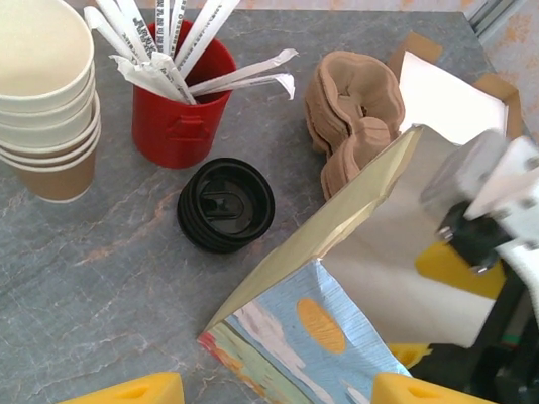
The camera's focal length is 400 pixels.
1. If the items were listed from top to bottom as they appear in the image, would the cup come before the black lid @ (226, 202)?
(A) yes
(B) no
A
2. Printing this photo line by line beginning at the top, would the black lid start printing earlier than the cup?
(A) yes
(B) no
B
